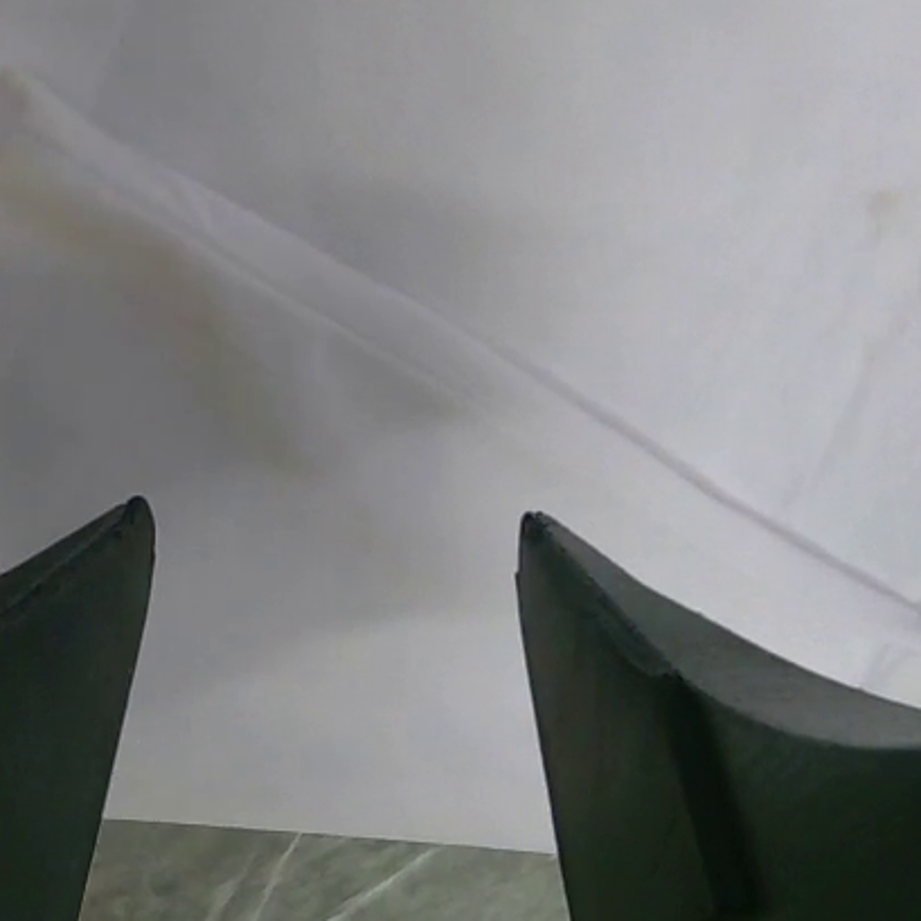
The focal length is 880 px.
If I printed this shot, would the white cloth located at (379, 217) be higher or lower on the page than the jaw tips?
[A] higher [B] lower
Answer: A
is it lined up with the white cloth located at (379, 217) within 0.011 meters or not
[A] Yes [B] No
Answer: B
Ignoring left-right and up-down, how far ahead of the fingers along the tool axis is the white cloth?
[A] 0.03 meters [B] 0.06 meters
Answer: B
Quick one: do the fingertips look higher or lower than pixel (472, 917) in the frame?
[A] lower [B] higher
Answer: B
